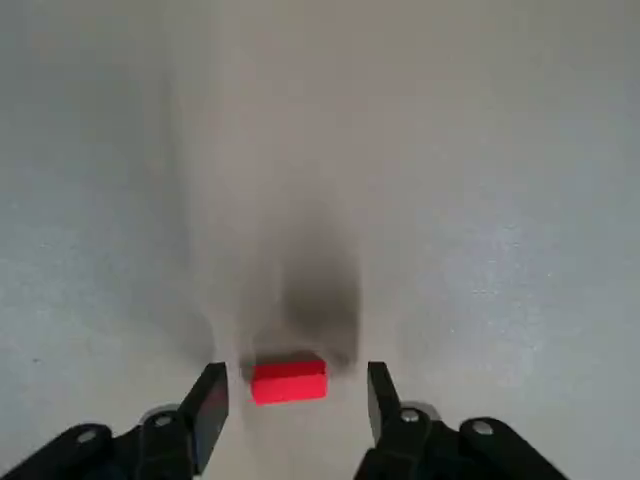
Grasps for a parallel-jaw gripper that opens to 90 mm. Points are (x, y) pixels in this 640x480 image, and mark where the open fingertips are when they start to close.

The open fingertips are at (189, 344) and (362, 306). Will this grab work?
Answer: No

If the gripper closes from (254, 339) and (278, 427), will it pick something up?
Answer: Yes

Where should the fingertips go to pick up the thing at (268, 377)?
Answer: [[288, 344], [296, 417]]

